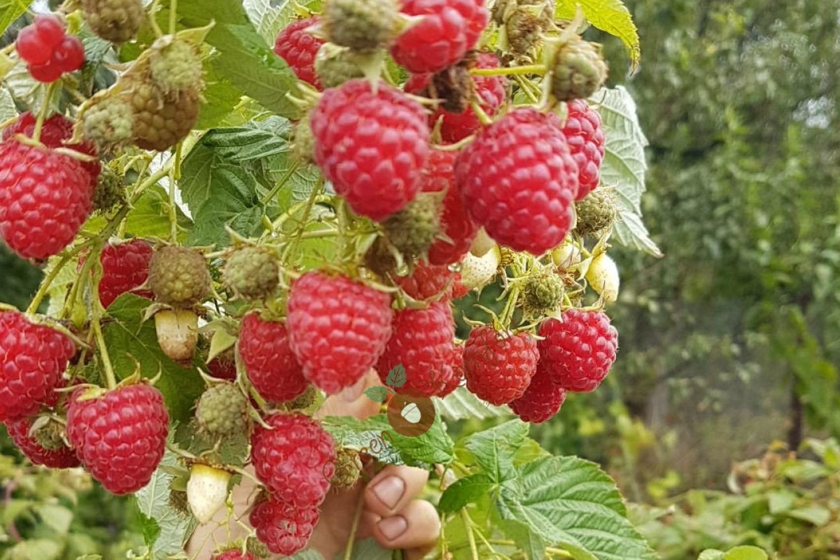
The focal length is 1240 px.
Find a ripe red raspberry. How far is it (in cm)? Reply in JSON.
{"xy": [521, 181], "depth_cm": 23.1}
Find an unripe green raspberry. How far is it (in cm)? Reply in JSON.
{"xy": [360, 16], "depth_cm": 22.1}
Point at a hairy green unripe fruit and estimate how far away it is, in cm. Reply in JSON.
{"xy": [112, 6], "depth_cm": 24.0}
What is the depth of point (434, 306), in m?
0.273
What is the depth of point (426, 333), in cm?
27.2
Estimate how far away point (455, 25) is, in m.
0.227
